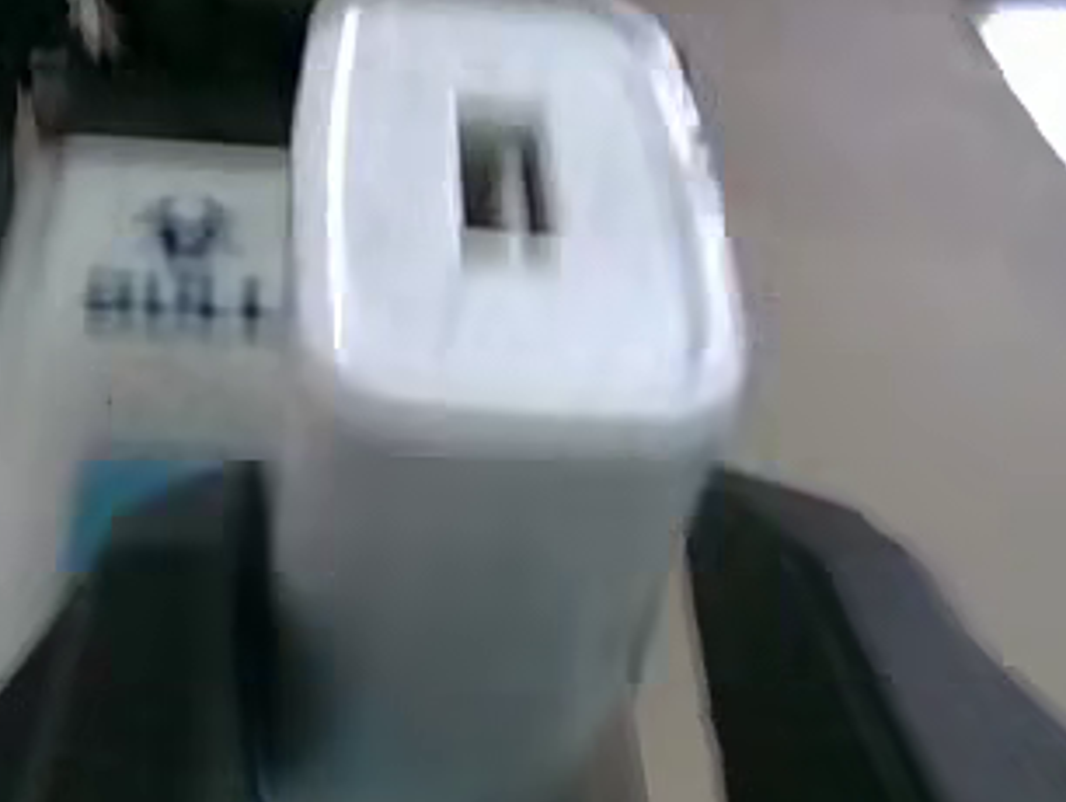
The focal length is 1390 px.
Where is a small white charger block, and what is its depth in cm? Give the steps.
Pixel: (517, 284)
Edge pixels: (294, 407), (728, 429)
Size in the image = √((728 - 294)² + (429 - 407)²) = 435 px
Real size ≈ 2.4 cm
Distance from the camera = focal length · real size / size in the image = 1390 · 2.4 / 435 = 7.7 cm
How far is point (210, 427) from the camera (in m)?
0.132
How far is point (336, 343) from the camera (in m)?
0.078
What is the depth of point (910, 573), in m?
0.089
